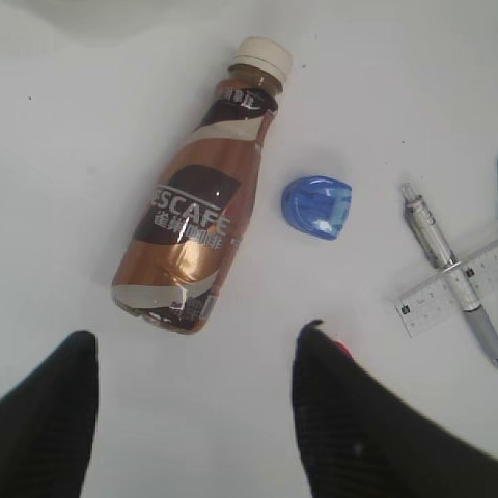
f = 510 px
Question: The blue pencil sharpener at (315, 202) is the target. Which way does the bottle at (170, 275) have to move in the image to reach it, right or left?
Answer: right

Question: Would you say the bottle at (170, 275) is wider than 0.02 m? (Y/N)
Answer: Y

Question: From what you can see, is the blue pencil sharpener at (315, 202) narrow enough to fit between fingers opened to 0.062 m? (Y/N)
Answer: Y

